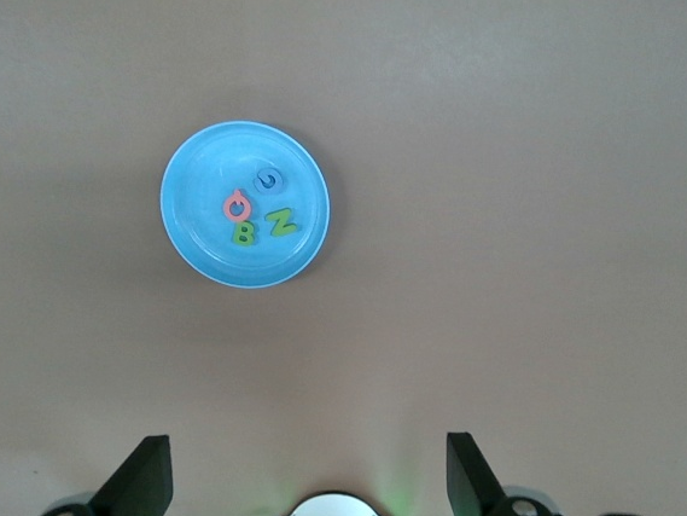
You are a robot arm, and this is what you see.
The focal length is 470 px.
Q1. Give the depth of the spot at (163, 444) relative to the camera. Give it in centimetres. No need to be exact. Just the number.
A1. 14

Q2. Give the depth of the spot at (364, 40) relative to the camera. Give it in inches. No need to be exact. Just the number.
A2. 20

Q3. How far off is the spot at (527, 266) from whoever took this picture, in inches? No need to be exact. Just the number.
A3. 23

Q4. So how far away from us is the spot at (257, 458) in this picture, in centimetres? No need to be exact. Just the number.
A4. 69

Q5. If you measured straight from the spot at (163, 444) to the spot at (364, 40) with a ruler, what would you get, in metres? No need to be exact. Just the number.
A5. 0.48

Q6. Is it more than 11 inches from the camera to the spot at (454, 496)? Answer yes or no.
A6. no

